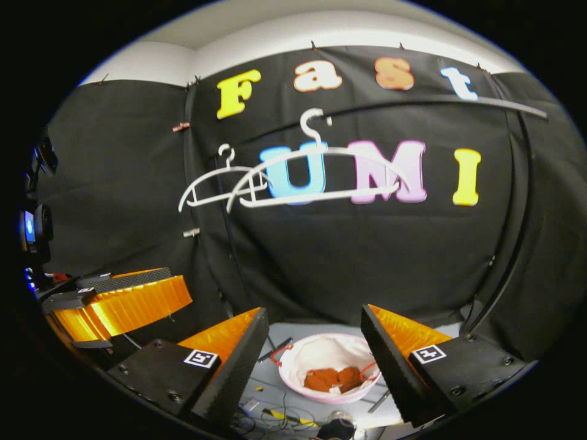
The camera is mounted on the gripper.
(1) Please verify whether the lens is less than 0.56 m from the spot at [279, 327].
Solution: No.
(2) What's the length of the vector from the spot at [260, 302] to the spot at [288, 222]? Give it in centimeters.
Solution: It's about 76.5 cm.
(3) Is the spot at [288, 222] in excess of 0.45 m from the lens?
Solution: Yes.
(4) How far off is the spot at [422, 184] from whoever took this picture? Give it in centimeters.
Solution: About 71.6 cm from the camera.
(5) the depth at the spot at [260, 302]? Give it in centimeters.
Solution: 128.8 cm or so.
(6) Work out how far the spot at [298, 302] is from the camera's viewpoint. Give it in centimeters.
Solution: The depth is 122.5 cm.
